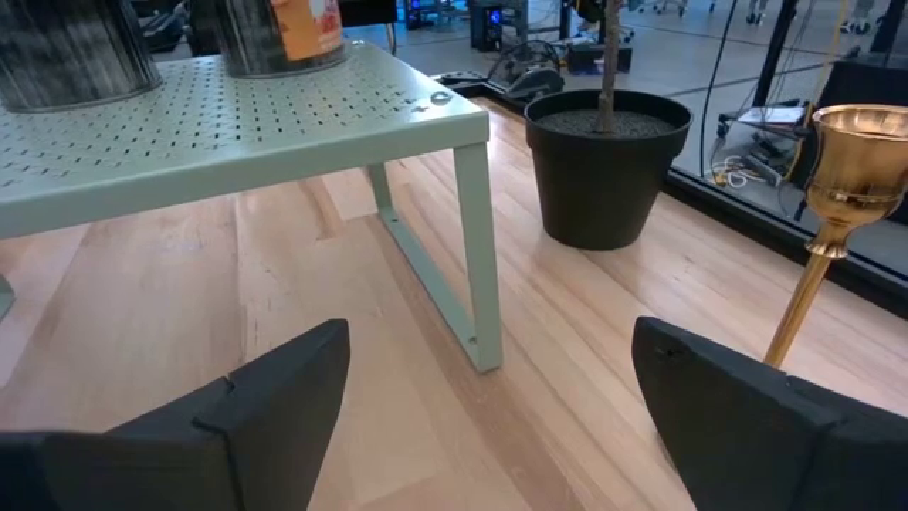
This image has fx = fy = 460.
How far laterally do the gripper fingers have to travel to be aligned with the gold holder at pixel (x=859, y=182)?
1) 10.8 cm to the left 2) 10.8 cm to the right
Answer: 2
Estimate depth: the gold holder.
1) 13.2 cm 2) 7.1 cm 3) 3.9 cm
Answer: 1
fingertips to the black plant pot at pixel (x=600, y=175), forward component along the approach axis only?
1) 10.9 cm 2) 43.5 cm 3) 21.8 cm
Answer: 3
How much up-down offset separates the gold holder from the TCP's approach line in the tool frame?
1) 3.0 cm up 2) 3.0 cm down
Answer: 1
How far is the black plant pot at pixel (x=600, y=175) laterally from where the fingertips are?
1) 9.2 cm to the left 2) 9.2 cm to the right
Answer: 2
